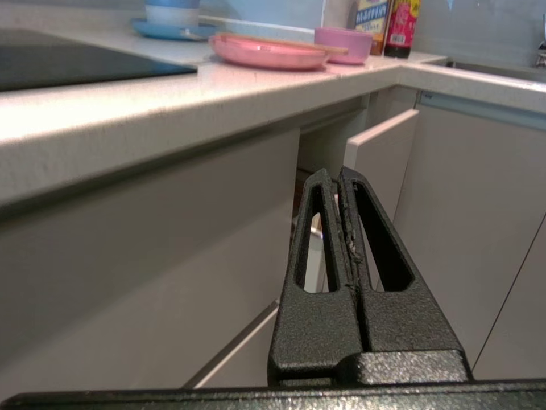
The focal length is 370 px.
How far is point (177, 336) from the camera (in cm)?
48.1
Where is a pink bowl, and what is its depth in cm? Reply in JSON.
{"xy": [339, 37], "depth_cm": 64.8}
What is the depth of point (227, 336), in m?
0.590
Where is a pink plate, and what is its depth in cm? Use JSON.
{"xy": [245, 52], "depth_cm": 50.8}
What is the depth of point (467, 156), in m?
0.777
